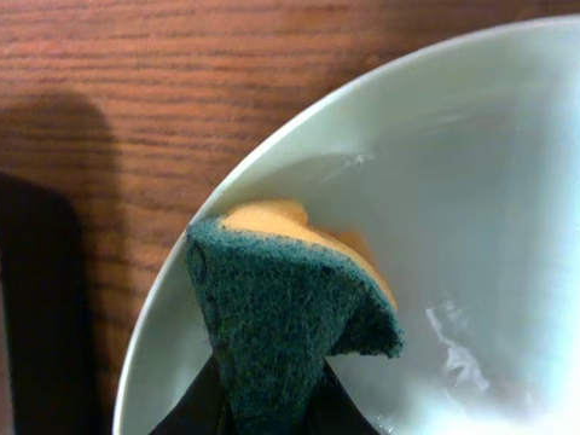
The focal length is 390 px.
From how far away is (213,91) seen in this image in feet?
0.433

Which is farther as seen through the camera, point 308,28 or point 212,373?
point 308,28

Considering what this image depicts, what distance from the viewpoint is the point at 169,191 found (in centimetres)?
13.4

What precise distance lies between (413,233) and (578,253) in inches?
1.67

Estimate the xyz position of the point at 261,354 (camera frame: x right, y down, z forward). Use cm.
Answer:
(-0.5, 2.2, 6.3)

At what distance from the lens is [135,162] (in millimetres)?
136

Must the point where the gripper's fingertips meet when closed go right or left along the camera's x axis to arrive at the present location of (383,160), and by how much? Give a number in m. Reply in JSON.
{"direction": "right", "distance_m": 0.033}

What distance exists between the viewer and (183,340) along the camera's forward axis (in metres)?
0.117

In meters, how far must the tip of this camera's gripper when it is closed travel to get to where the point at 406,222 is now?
0.055

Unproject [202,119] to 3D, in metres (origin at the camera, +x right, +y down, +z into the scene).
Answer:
(-0.030, -0.034, 0.133)

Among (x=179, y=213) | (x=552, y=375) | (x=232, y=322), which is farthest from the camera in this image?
(x=179, y=213)

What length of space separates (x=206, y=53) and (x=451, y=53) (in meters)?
0.077

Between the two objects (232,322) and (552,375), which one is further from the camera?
(552,375)

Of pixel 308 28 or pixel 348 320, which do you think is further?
pixel 308 28

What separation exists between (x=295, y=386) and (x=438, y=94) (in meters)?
0.084

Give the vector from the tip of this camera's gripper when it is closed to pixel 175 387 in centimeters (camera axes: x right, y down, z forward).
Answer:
(-2.8, 1.7, 2.1)

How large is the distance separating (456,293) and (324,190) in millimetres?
47

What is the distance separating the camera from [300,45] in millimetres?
128

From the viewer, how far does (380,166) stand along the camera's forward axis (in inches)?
4.46

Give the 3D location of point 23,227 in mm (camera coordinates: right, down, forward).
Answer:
(-76, 3, 107)

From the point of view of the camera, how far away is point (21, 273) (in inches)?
4.09

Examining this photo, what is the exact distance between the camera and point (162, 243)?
134 mm

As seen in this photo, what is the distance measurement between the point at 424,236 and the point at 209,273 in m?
0.072

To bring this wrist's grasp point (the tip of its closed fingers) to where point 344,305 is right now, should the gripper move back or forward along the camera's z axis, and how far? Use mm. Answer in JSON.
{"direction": "back", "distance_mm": 27}

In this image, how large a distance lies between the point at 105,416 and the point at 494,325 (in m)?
0.131

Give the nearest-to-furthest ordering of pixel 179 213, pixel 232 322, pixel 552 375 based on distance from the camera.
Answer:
pixel 232 322, pixel 552 375, pixel 179 213

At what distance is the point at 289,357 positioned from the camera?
63 millimetres
